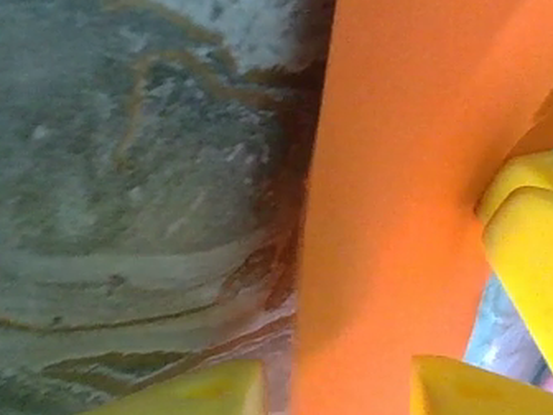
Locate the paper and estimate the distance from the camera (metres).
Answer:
(450, 83), 0.097 metres

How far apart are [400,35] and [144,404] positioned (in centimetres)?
5.5

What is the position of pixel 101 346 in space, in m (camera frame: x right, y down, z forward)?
(-0.020, 0.015, 0.076)

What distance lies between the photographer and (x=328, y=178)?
0.088m

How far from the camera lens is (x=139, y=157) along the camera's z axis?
6.4 cm

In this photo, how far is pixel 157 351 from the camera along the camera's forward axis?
8.4 cm

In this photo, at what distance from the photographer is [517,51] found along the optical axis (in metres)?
0.108

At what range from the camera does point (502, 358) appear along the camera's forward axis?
0.252 meters

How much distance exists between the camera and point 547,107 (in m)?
0.134

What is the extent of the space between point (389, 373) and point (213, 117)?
98 mm

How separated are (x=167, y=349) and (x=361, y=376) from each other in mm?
62

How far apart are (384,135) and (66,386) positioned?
0.052m

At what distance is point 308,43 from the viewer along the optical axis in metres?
0.072

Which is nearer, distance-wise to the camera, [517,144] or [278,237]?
[278,237]

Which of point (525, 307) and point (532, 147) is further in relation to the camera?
point (532, 147)

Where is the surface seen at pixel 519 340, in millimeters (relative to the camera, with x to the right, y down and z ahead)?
(97, 53, 257)

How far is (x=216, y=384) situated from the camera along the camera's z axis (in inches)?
3.27

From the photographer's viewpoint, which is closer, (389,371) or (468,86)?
(468,86)
